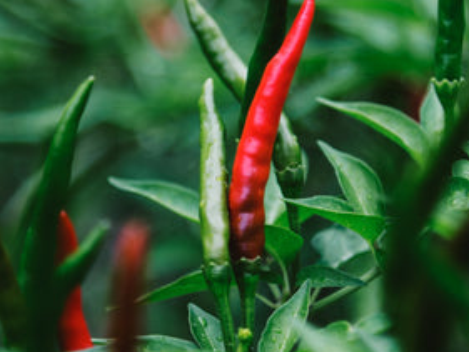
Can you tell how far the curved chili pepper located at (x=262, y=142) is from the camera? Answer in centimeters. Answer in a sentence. From the lens, the curved chili pepper located at (x=262, y=142) is about 25 cm away.
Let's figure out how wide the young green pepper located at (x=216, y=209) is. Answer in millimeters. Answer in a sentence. The young green pepper located at (x=216, y=209) is approximately 5 mm in width.
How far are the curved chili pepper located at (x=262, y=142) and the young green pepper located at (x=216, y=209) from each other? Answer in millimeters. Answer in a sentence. A string stretched from the curved chili pepper located at (x=262, y=142) to the young green pepper located at (x=216, y=209) would measure 16 mm.
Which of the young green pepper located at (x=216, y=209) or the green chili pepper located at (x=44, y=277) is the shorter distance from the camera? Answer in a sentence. The nearer to the camera, of the young green pepper located at (x=216, y=209) and the green chili pepper located at (x=44, y=277), is the green chili pepper.
